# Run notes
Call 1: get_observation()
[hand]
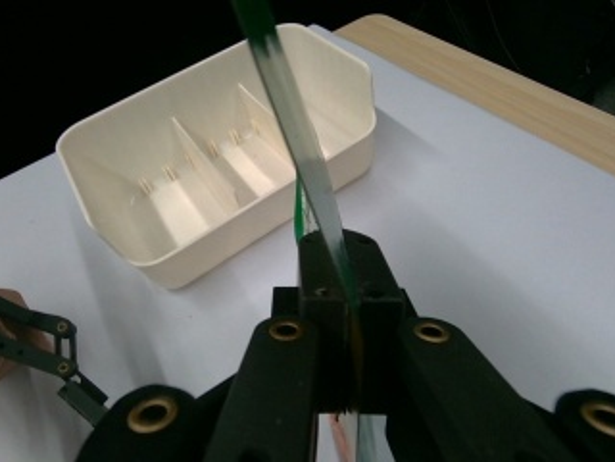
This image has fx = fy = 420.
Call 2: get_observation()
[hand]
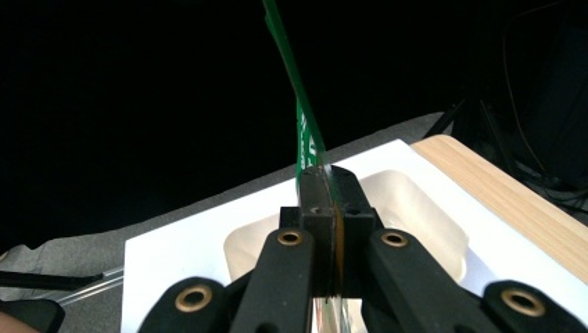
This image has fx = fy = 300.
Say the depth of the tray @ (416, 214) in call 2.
363 millimetres.
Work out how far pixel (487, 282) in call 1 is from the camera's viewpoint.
294 millimetres.
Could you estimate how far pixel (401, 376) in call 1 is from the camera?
70 millimetres.
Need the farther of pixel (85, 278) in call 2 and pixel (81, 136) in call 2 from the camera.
Pixel (85, 278) in call 2.
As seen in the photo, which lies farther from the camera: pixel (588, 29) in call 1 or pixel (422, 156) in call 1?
Pixel (588, 29) in call 1.
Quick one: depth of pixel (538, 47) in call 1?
1256 millimetres.
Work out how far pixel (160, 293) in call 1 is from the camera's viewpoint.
333 millimetres.
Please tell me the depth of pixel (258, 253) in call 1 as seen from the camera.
341 millimetres.
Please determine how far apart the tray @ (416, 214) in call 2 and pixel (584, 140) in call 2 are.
1131 millimetres.
